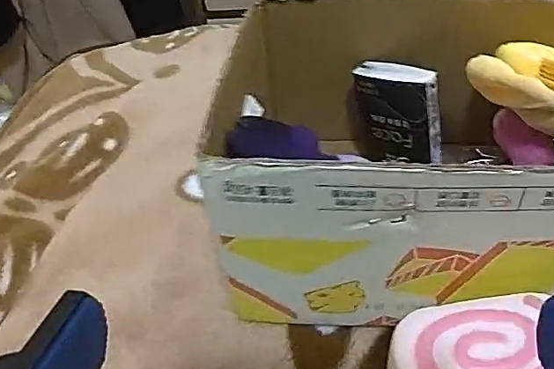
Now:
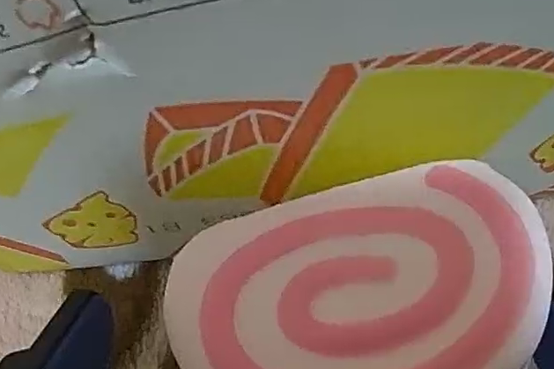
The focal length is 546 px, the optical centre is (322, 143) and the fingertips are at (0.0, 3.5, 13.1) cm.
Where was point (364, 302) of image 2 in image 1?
[492, 350]
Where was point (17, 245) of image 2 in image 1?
[273, 303]
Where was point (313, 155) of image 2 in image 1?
[471, 280]
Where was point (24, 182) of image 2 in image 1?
[316, 269]
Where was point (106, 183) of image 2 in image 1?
[363, 277]
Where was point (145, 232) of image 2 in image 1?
[362, 307]
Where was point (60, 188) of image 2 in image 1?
[334, 275]
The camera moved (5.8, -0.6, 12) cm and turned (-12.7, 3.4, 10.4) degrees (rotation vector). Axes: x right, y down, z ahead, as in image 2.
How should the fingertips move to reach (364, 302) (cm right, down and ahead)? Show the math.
Match in image 1: (492, 350)
Lens distortion: too large to triangulate
Depth by eye ≈ 9.7 cm
Right of the camera = (x - centre x) × depth / focal length = (364 - 322) × 9.7 / 546 = 0.7 cm
Down from the camera = (y - centre y) × depth / focal length = (302 - 143) × 9.7 / 546 = 2.8 cm
From the fingertips = (right, down, depth) - fingertips = (0.7, 2.8, 9.7) - (0.0, 3.5, 13.1) = (0.7, -0.7, -3.4) cm
Would closing now pinch that exact spot? maybe
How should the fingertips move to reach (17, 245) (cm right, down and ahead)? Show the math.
Match in image 1: (273, 303)
Lens distortion: too large to triangulate
Depth by eye ≈ 13.7 cm
Right of the camera ≈ -8.8 cm
Down from the camera ≈ 2.9 cm
From the fingertips = (right, down, depth) - fingertips = (-8.8, 2.9, 13.7) - (0.0, 3.5, 13.1) = (-8.8, -0.6, 0.6) cm
Would closing now pinch that exact spot? no
